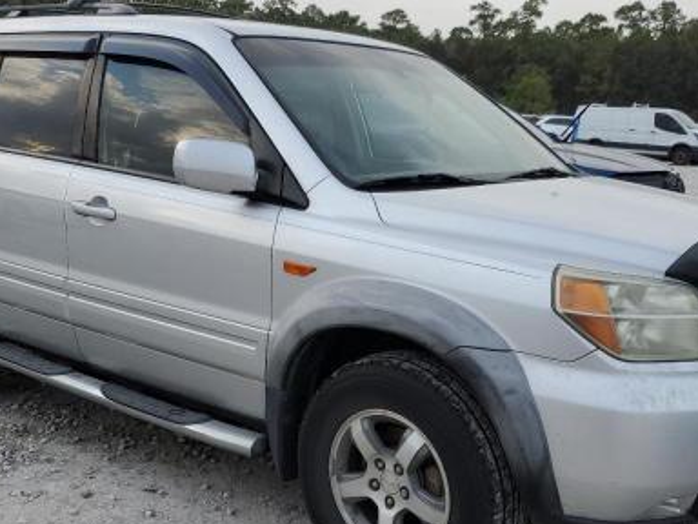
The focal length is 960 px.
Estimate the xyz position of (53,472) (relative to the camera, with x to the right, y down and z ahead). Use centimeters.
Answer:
(-124, 88, 400)

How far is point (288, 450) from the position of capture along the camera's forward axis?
10.5ft

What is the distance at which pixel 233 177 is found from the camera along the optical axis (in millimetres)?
3095

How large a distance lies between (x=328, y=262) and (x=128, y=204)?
97 centimetres

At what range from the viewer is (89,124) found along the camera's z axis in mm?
3895

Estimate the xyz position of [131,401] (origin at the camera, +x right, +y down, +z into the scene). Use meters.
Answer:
(-0.82, 0.53, 3.62)

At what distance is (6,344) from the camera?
4.38m

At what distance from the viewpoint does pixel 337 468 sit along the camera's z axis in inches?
120

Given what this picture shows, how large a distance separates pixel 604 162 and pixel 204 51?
5900mm

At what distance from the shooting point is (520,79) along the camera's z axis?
249ft

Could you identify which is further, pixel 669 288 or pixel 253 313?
pixel 253 313

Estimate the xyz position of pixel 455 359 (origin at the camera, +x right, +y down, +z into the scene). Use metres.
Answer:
(0.30, 0.28, 2.71)

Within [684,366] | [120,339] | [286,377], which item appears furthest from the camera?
[120,339]

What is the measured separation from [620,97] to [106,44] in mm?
78470

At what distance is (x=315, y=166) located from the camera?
318 cm

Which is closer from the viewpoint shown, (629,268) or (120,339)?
(629,268)

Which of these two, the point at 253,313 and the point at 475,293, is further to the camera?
the point at 253,313

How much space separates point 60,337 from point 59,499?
2.27 ft

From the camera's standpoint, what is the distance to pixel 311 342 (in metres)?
3.08

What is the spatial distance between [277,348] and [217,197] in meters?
0.60

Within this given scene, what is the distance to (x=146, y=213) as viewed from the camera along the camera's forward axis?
11.6 feet

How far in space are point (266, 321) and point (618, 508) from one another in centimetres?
128

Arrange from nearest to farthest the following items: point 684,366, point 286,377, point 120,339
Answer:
1. point 684,366
2. point 286,377
3. point 120,339
